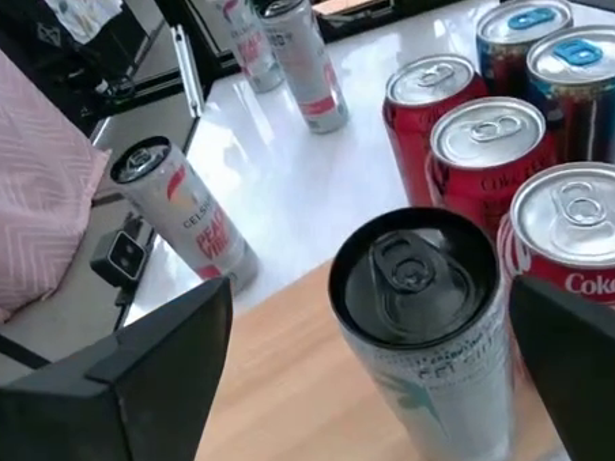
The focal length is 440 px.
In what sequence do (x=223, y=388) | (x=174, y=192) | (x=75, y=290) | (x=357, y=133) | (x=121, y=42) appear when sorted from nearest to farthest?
(x=223, y=388) → (x=174, y=192) → (x=357, y=133) → (x=75, y=290) → (x=121, y=42)

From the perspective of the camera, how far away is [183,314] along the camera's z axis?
8.4cm

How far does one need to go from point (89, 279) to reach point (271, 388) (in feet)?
6.173

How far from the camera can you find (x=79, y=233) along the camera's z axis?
2.261 metres

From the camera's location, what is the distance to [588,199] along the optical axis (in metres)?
0.167

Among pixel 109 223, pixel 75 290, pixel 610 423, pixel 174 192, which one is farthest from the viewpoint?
pixel 109 223

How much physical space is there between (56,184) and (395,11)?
2.130 metres

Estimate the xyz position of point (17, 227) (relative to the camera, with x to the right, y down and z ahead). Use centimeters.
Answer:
(-123.6, -1.2, 194.6)

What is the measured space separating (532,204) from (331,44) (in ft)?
2.054

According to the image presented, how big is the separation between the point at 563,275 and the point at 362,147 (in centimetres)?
37.9

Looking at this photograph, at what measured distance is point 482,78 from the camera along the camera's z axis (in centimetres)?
26.0

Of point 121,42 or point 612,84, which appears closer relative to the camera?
point 612,84

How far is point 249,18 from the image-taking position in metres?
0.618

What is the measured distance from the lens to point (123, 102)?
0.855 m

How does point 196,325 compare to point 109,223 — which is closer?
point 196,325

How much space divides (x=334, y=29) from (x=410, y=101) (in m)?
0.534

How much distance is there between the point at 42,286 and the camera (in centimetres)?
203.3

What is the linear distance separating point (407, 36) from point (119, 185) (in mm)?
500

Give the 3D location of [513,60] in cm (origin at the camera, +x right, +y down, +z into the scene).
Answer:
(11.3, -9.3, 23.8)

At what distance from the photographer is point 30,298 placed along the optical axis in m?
2.028

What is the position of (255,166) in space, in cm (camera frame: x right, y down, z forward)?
(-6.6, -8.1, 57.2)

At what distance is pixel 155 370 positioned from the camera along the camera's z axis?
0.224 ft

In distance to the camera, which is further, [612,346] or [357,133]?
[357,133]
